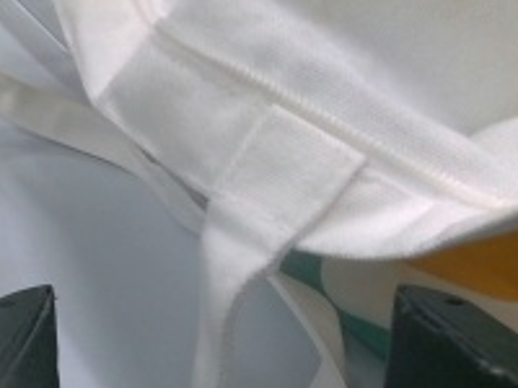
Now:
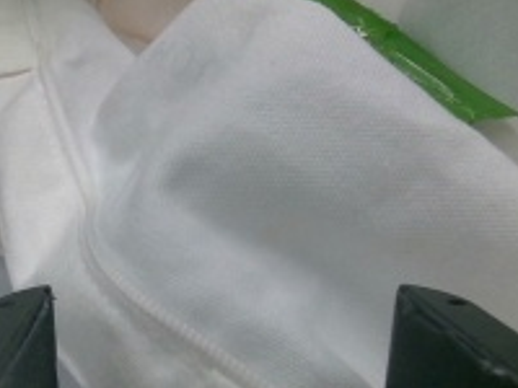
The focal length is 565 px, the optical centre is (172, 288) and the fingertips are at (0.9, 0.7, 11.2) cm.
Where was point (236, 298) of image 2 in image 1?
[294, 41]
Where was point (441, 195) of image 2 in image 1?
out of view
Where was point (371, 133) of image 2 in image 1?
out of view
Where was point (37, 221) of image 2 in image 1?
[109, 49]
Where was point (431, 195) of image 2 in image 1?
out of view
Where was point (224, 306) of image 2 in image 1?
[283, 48]
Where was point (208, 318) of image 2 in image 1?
[268, 61]
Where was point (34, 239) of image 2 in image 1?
[108, 62]
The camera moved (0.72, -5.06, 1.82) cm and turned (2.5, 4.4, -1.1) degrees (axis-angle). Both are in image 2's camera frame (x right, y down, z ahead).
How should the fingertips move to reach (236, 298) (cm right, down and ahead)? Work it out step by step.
In image 1: (294, 41)
Lens distortion: small
Without the rotation = (294, 41) rotated by (-2.5, -4.4, 1.1) degrees = (252, 75)
Disparity in y = 75 - 298 = -223 px
Pixels from centre = 75 - 288 = -213 px
Depth = (focal length * move down - pixels from centre * move ahead) / disparity = (565 * (-5.06) - (-213) * 1.82) / (-223) = (-2858.9 - (-387.66)) / (-223) = -2471.24 / (-223) = 11.1 cm
Right of the camera = (x - centre x) * depth / focal length = (236 - 172) * 11.1 / 565 = 1.3 cm
Down from the camera = (y - centre y) * depth / focal length = (298 - 288) * 11.1 / 565 = 0.2 cm
From the fingertips = (right, down, depth) - fingertips = (1.3, 0.2, 11.1) - (0.9, 0.7, 11.2) = (0.4, -0.5, -0.1) cm
Would the fingertips close on that exact spot? yes
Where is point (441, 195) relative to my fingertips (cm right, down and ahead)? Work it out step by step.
In image 1: out of view, so can't triangulate
Depth ~ 9.7 cm
Right of the camera = (x - centre x) * depth / focal length = (441 - 172) * 9.7 / 565 = 4.6 cm
Down from the camera = (y - centre y) * depth / focal length = (195 - 288) * 9.7 / 565 = -1.6 cm
From the fingertips = (right, down, depth) - fingertips = (4.6, -1.6, 9.7) - (0.9, 0.7, 11.2) = (3.7, -2.3, -1.5) cm
Would the fingertips close on that exact spot? no
